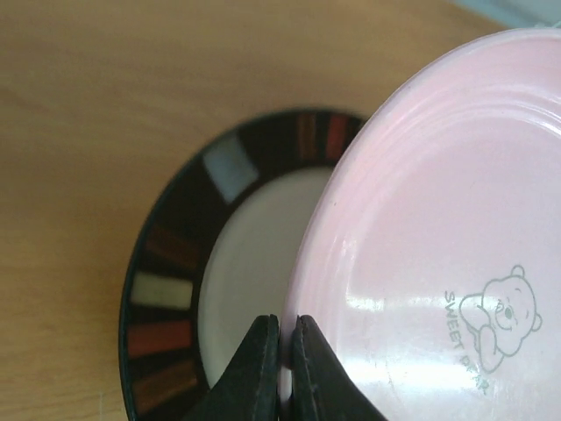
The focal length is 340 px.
| the dark-rimmed plate at (171, 289) camera depth | 5.7 inches |
| closer to camera (pixel (534, 180) vs pixel (380, 43)) | pixel (534, 180) |
| pixel (476, 316) → the dark-rimmed plate at (171, 289) length | 4.9 inches |
| the pink plate at (438, 238) camera depth | 5.0 inches |
